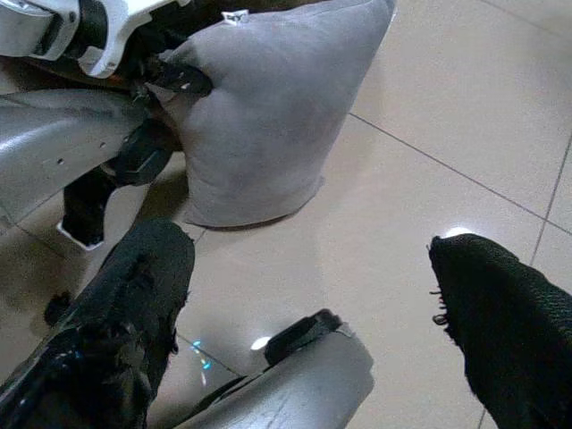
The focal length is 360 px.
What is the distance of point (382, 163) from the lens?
2.441ft

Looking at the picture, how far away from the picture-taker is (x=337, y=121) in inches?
19.83

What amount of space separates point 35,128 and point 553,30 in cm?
116.6

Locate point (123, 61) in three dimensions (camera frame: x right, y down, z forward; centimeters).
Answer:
(-14.3, -13.4, 32.3)

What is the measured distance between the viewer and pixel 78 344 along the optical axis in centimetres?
5.8

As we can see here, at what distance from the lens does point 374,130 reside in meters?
0.770

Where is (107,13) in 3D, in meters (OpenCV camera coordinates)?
(-0.137, -0.154, 0.282)

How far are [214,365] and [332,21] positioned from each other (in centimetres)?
51.2

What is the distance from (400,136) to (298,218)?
0.294 m

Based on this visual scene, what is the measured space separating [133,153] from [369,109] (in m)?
0.533

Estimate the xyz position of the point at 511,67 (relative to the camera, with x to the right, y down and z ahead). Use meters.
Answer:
(0.548, -0.348, 0.873)

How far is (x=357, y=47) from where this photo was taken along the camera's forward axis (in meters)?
0.420

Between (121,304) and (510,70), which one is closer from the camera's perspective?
(121,304)

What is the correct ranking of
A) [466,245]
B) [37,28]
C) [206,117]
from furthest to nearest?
[206,117] → [37,28] → [466,245]

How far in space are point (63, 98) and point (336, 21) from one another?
0.288 meters

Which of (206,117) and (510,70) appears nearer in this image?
(206,117)

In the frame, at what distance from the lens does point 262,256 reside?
648 millimetres

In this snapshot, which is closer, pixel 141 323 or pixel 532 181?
pixel 141 323

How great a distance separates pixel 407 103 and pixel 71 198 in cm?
68.0

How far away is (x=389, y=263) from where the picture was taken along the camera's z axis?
2.184ft

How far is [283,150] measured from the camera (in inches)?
19.58

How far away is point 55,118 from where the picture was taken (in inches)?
12.73

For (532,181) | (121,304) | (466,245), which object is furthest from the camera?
(532,181)
